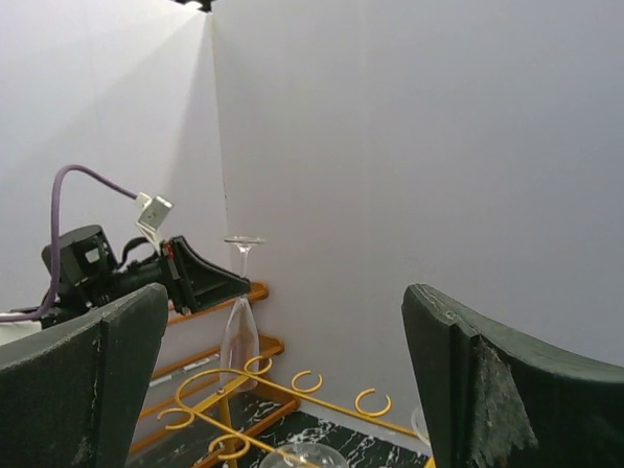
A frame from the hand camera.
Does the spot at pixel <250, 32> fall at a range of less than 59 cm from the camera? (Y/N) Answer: N
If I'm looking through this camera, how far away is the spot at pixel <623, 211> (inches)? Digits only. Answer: 23.7
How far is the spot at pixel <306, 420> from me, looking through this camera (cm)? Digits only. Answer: 92.5
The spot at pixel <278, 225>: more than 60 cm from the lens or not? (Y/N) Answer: Y
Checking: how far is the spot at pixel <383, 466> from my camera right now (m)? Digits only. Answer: 0.767
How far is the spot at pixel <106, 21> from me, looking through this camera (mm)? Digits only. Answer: 779
